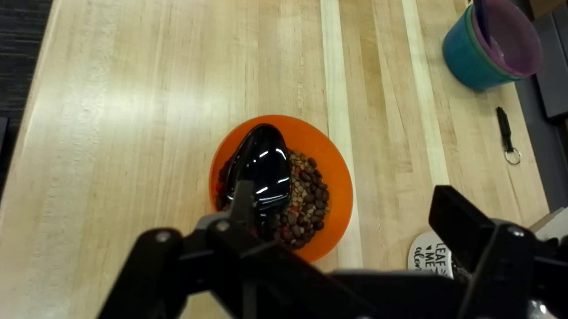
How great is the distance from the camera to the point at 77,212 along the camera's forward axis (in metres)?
0.237

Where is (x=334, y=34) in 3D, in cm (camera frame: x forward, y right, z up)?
(38.7, 6.0, 14.9)

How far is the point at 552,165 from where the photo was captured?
6.991 ft

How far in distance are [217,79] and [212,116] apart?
39mm

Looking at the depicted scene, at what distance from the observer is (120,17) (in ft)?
0.965

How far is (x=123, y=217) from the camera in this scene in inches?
9.69

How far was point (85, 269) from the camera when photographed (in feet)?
0.748

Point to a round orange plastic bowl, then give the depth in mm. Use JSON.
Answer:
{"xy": [340, 188], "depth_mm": 281}

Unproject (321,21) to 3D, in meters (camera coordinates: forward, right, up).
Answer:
(0.385, 0.044, 0.164)

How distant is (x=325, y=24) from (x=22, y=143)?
0.319 metres

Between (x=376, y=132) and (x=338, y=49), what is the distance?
108 mm

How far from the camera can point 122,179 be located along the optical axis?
254mm

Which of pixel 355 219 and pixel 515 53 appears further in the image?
pixel 515 53

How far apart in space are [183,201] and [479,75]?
15.61 inches

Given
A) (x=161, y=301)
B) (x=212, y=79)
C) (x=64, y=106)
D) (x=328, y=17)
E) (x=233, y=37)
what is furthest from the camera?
(x=328, y=17)

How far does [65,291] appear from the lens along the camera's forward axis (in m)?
0.221

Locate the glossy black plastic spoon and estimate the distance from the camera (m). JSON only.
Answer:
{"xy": [265, 167], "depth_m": 0.248}

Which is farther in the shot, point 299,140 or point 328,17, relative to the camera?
point 328,17

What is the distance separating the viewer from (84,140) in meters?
0.253
